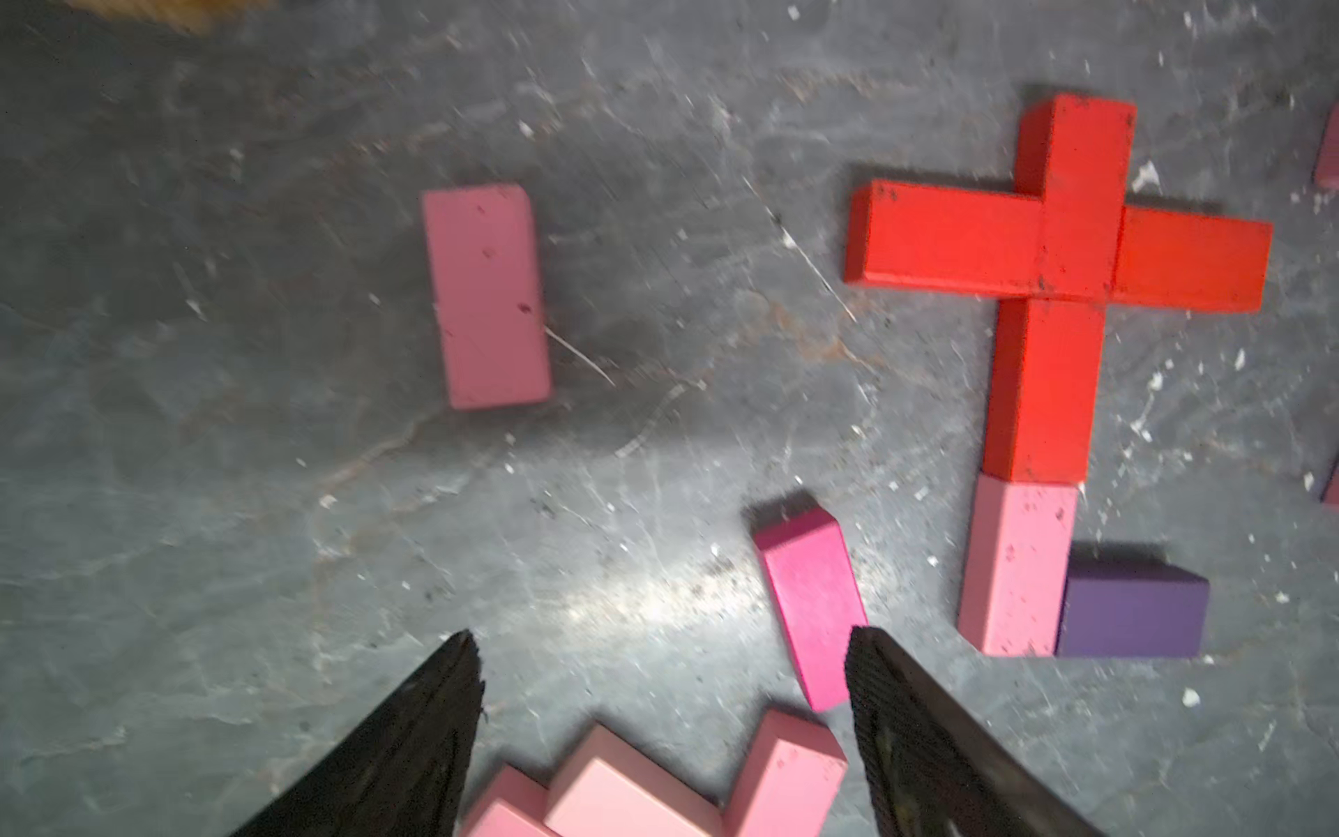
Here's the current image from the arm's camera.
(1) Please work out how wide the light pink block is.
Solution: 3.1 centimeters
(2) At what distance from the camera does the light pink block appear?
Solution: 13.9 centimeters
